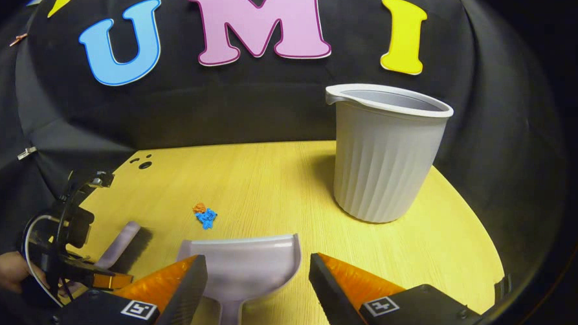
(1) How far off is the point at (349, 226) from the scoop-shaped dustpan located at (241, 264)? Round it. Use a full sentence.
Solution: Measured in 3D, the distance from the scoop-shaped dustpan located at (241, 264) to the point at (349, 226) is 22 cm.
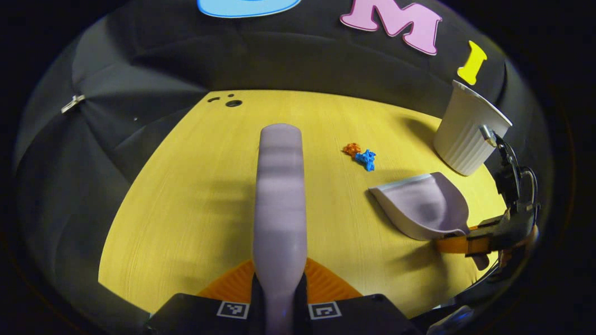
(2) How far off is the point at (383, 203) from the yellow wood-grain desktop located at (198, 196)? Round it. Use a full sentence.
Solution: Measured in 3D, the distance from the yellow wood-grain desktop located at (198, 196) to the point at (383, 203) is 31 cm.
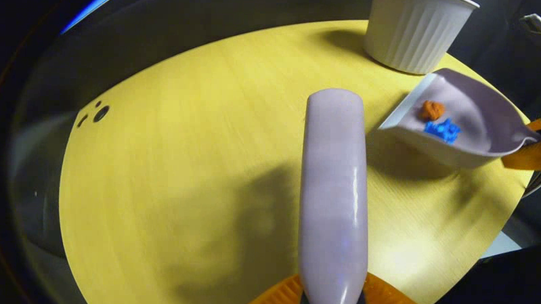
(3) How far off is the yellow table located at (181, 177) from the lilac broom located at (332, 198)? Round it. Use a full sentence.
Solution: Measured in 3D, the distance from the lilac broom located at (332, 198) to the yellow table located at (181, 177) is 23 cm.
